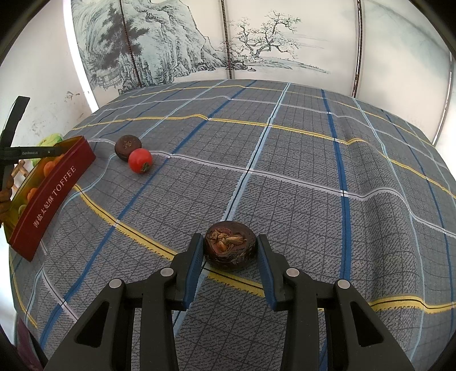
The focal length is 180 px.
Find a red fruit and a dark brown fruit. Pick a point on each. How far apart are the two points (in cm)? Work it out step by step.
Red fruit: at (140, 160), depth ≈ 18.6 cm
Dark brown fruit: at (231, 248), depth ≈ 11.0 cm
Difference across the image ≈ 13.0 cm
Depth difference = 18.6 − 11.0 = 7.6 cm
Total distance = √(difference across the image² + depth difference²) = √(13.0² + 7.6²) = 15.1 cm
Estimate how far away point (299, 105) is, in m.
0.310
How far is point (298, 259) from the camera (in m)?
0.117
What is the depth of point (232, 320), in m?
0.093
